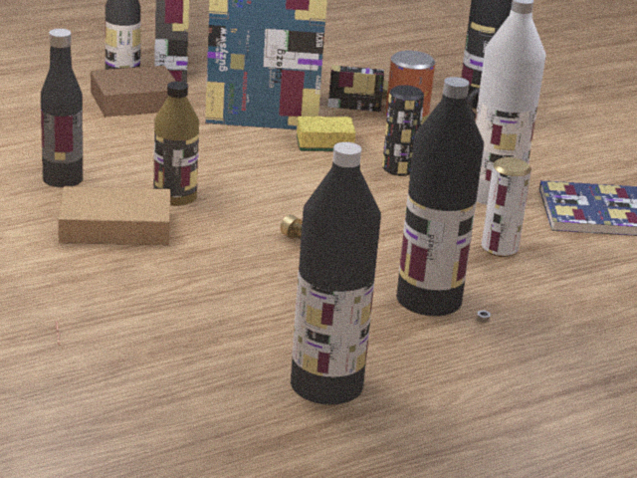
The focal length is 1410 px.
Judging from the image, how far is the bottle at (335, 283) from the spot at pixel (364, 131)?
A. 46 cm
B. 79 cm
B
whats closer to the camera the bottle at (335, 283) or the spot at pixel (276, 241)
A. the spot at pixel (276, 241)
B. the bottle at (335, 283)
B
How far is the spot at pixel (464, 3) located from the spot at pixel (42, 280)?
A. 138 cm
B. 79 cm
A
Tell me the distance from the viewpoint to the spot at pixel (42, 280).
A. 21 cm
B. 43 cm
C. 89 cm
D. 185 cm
D
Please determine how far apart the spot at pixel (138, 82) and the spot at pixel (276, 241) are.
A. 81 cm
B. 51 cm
B
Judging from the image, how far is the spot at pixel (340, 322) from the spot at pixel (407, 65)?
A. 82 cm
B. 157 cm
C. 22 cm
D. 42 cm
A
